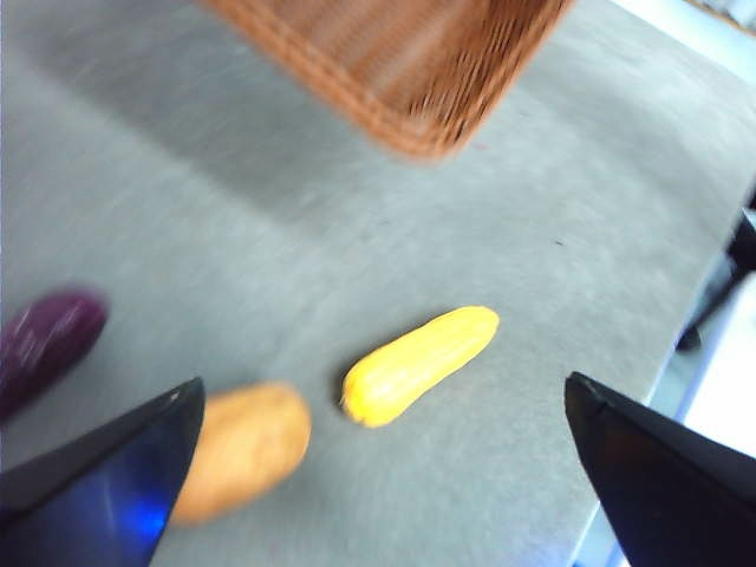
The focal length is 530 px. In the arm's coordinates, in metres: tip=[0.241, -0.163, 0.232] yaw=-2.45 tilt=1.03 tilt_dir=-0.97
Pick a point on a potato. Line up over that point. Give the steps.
Potato: pixel (253, 440)
Going straight down, the gripper lands: below the image
Gap right in the image ≈ -0.048 m
Gap up in the image ≈ 0.052 m
Image right, in the arm's axes = (cos(yaw), sin(yaw)) = (cos(-2.45), sin(-2.45)) = (-0.770, -0.638)
Image up, in the arm's axes = (-sin(yaw), cos(yaw)) = (0.638, -0.770)
Move = gap right · image right + gap up · image up = -0.048 · (-0.770, -0.638) + 0.052 · (0.638, -0.770) = (0.070, -0.009) m
Target = tip + move = (0.241, -0.163) + (0.070, -0.009) = (0.311, -0.172) m
Length of the move = √(0.070² + (-0.009)²) = 0.071 m
Lined up before moving (within 0.02 m)? 0.071 ≥ 0.02, so no
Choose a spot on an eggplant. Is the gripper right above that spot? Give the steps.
Eggplant: pixel (53, 333)
Going straight down, the gripper lands: below the image
Gap right in the image ≈ -0.173 m
Gap up in the image ≈ 0.113 m
Image right, in the arm's axes = (cos(yaw), sin(yaw)) = (cos(-2.45), sin(-2.45)) = (-0.770, -0.638)
Image up, in the arm's axes = (-sin(yaw), cos(yaw)) = (0.638, -0.770)
Move = gap right · image right + gap up · image up = -0.173 · (-0.770, -0.638) + 0.113 · (0.638, -0.770) = (0.205, 0.023) m
Target = tip + move = (0.241, -0.163) + (0.205, 0.023) = (0.446, -0.140) m
Length of the move = √(0.205² + 0.023²) = 0.206 m
Lined up (within 0.02 m)? 0.206 ≥ 0.02, so no
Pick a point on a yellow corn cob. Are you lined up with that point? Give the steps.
Yellow corn cob: pixel (397, 372)
Going straight down, the gripper lands: below the image
Gap right in the image ≈ 0.035 m
Gap up in the image ≈ 0.110 m
Image right, in the arm's axes = (cos(yaw), sin(yaw)) = (cos(-2.45), sin(-2.45)) = (-0.770, -0.638)
Image up, in the arm's axes = (-sin(yaw), cos(yaw)) = (0.638, -0.770)
Move = gap right · image right + gap up · image up = 0.035 · (-0.770, -0.638) + 0.110 · (0.638, -0.770) = (0.043, -0.107) m
Target = tip + move = (0.241, -0.163) + (0.043, -0.107) = (0.284, -0.270) m
Length of the move = √(0.043² + (-0.107)²) = 0.115 m
Lined up (within 0.02 m)? 0.115 ≥ 0.02, so no
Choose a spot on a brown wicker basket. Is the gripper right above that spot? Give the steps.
Brown wicker basket: pixel (416, 70)
Going straight down, the gripper lands: below the image
Gap right in the image ≈ 0.039 m
Gap up in the image ≈ 0.328 m
Image right, in the arm's axes = (cos(yaw), sin(yaw)) = (cos(-2.45), sin(-2.45)) = (-0.770, -0.638)
Image up, in the arm's axes = (-sin(yaw), cos(yaw)) = (0.638, -0.770)
Move = gap right · image right + gap up · image up = 0.039 · (-0.770, -0.638) + 0.328 · (0.638, -0.770) = (0.179, -0.277) m
Target = tip + move = (0.241, -0.163) + (0.179, -0.277) = (0.420, -0.440) m
Length of the move = √(0.179² + (-0.277)²) = 0.330 m
Lined up (within 0.02 m)? 0.330 ≥ 0.02, so no
